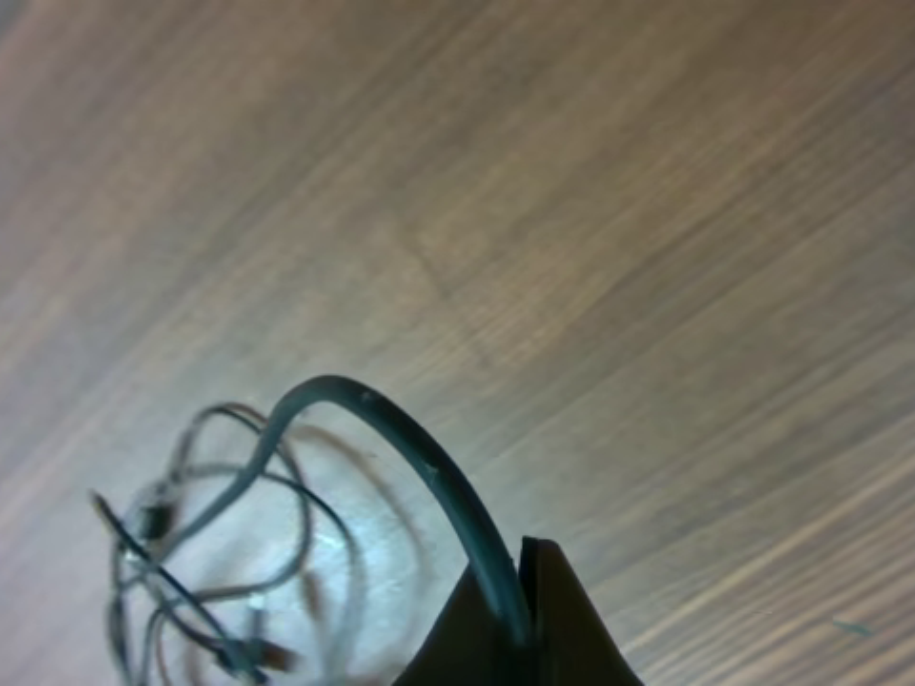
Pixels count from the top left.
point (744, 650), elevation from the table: 0.0 cm
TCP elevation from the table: 16.8 cm
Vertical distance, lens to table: 25.9 cm
